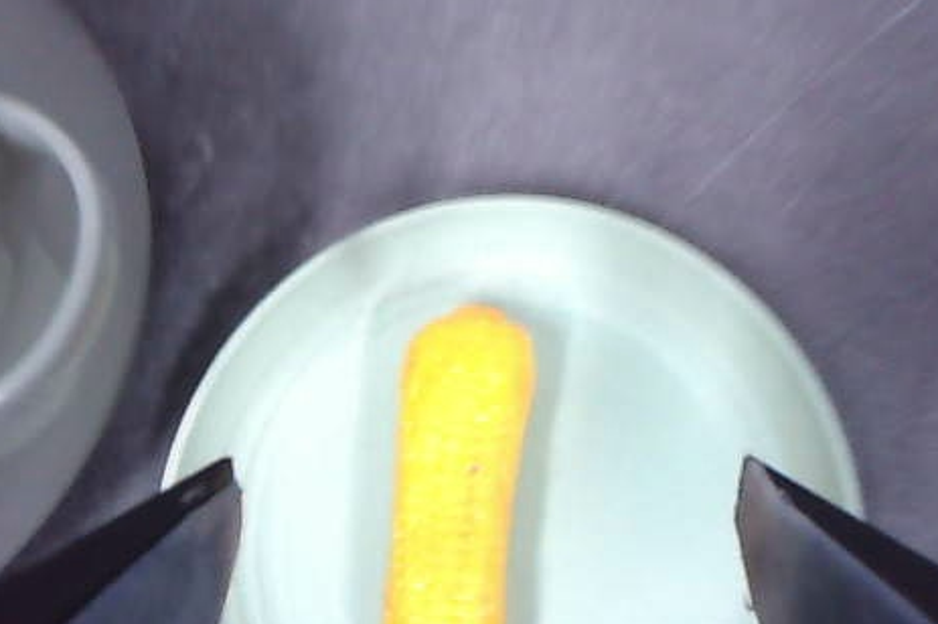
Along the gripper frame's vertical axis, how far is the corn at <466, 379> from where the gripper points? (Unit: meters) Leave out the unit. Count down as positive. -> 0.040
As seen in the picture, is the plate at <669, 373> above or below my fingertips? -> Above
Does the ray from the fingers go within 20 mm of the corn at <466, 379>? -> Nope
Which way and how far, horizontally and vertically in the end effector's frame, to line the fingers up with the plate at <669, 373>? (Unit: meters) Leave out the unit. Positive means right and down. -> (0.057, 0.052)
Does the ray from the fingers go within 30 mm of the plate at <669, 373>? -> Nope
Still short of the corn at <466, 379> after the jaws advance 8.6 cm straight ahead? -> Yep
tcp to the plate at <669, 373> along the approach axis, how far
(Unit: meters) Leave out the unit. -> 0.146
